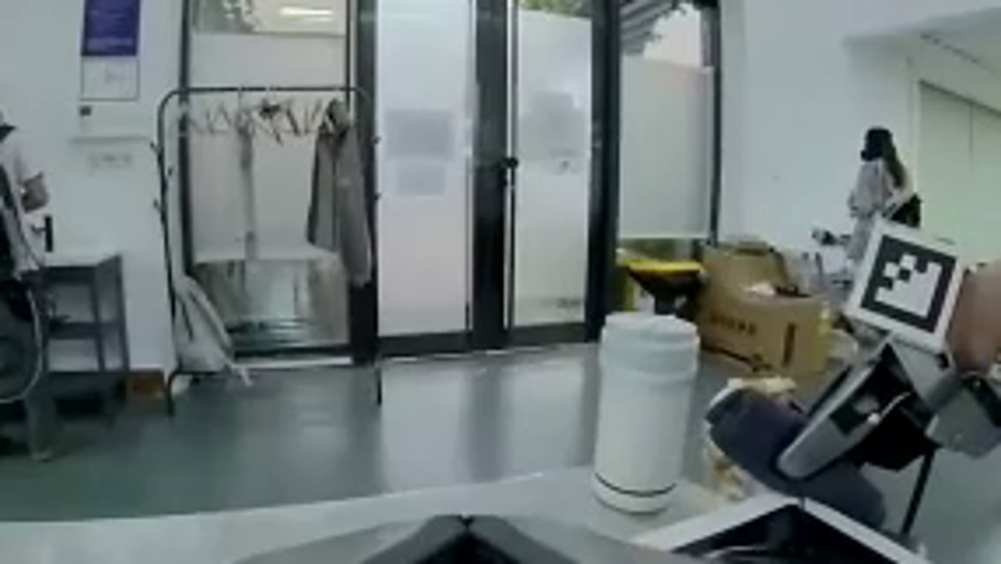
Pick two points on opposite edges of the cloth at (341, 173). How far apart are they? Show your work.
Real span ≈ 73.8 cm
Edges: (341, 103), (341, 260)
Span in pixels = 260 − 103 = 157 px
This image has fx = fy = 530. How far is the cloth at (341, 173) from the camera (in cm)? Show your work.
Distance from the camera = focal length × real span ÷ span in pixels = 530 × 73.8 ÷ 157 = 249.1 cm
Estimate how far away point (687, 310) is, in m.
3.26
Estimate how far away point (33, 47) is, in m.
2.05
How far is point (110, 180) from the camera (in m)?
2.25
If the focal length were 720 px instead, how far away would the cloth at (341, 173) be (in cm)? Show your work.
Distance from the camera = focal length × real span ÷ span in pixels = 720 × 73.8 ÷ 157 = 338.4 cm
